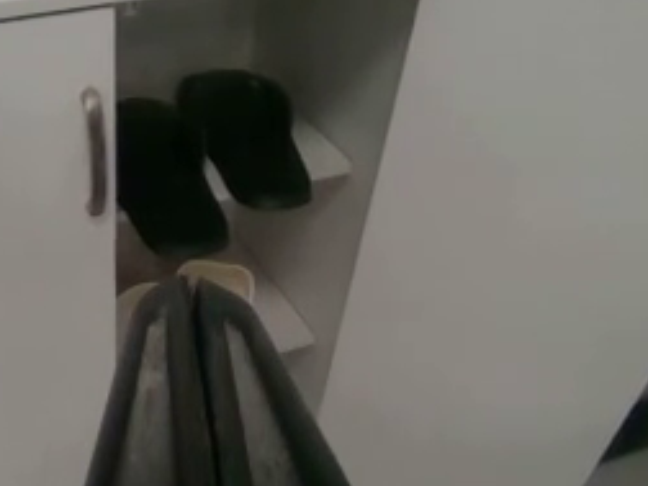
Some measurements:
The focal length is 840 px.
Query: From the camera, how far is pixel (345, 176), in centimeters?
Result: I'd estimate 76.4 centimeters.
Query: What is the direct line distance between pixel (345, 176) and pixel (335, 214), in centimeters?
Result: 4.6 centimeters or so.
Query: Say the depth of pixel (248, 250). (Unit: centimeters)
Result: Close to 97.1 centimeters.
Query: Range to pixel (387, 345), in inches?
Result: Depth: 31.1 inches.
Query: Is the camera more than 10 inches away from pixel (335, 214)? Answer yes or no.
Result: yes
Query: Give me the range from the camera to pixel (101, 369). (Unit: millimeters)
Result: Estimated at 640 millimeters.
